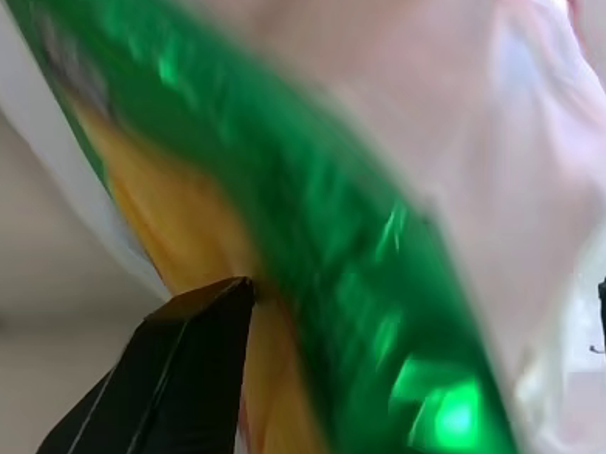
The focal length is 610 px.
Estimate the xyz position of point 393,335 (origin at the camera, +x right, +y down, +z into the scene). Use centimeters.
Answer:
(1.1, 1.3, 7.4)

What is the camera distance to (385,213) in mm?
76

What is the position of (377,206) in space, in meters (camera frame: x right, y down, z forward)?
(0.010, -0.003, 0.076)

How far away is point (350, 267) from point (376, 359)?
1.2 centimetres

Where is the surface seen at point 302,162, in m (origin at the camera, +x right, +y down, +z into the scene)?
(0.000, -0.008, 0.080)

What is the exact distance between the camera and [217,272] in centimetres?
9.7

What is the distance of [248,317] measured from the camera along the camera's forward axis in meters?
0.087

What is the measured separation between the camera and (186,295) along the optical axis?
0.084m

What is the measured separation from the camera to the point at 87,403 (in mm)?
68

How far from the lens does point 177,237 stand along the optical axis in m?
0.101

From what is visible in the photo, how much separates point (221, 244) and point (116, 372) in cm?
2.8

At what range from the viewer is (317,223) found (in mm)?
80

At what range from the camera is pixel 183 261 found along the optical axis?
4.08 inches

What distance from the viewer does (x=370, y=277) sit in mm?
76
